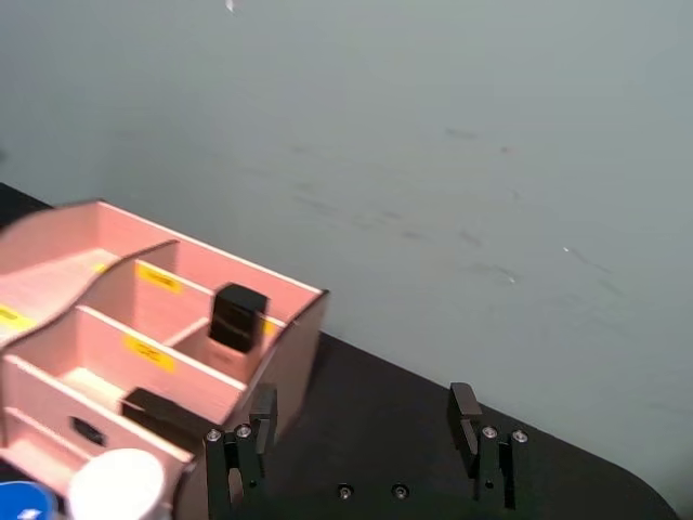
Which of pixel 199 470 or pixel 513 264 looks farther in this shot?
pixel 513 264

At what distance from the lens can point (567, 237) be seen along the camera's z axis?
43.5 cm

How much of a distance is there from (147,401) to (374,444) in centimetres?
21.4

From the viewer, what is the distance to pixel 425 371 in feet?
1.783

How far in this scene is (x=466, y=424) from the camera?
0.472 feet

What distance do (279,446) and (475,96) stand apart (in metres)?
0.389

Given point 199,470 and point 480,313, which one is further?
point 480,313

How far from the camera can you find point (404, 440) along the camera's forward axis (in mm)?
426

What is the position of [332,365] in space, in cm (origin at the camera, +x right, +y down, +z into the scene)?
(-1.3, 12.6, 51.2)

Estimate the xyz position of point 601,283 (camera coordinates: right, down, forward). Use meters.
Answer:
(0.265, 0.024, 0.435)

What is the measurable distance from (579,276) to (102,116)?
67.9 centimetres

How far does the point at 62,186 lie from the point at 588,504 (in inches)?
33.70

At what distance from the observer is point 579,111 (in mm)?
399

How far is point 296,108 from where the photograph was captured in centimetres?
50.9

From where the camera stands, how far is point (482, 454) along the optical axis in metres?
0.129

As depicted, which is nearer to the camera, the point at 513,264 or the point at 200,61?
the point at 513,264

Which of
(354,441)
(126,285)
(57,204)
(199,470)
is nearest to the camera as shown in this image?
(199,470)

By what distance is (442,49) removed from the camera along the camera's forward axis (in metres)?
0.429

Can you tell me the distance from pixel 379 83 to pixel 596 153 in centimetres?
22.9

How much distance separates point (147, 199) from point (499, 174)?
503 millimetres

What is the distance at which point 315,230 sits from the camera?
547 millimetres

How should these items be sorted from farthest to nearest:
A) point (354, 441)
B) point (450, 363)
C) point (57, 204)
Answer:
point (57, 204) > point (450, 363) > point (354, 441)

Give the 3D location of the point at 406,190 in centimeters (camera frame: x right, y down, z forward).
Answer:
(7.1, -8.0, 48.6)
